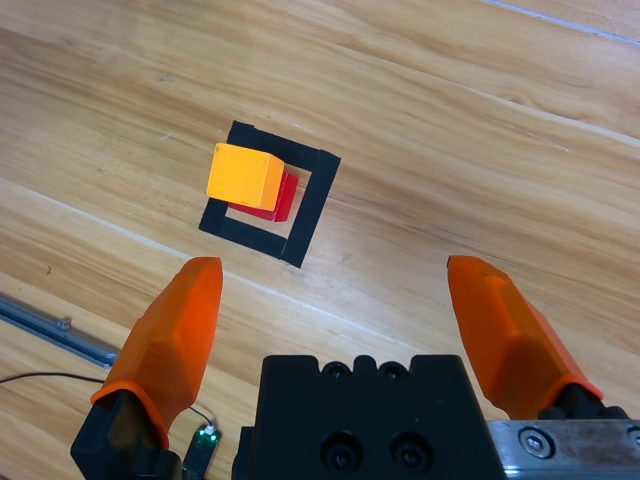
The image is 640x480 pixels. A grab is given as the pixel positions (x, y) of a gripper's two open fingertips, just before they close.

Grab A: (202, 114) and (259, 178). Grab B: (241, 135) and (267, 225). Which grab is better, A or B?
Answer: B

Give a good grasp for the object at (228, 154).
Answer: [[240, 228], [265, 129]]

